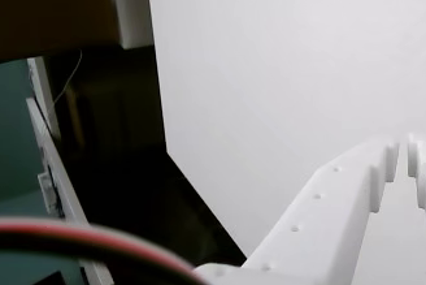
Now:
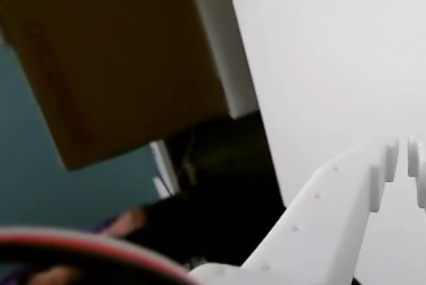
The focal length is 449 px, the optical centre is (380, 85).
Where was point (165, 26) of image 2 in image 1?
out of view
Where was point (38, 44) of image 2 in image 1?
out of view
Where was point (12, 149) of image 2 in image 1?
out of view
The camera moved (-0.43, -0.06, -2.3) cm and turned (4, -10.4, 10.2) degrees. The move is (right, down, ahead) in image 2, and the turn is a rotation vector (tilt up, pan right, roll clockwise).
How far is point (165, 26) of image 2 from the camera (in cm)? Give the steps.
Same point in image 1: out of view, so can't triangulate
Estimated depth ≈ 73.8 cm
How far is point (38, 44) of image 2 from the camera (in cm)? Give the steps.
Same point in image 1: out of view, so can't triangulate
Estimated depth ≈ 64.4 cm
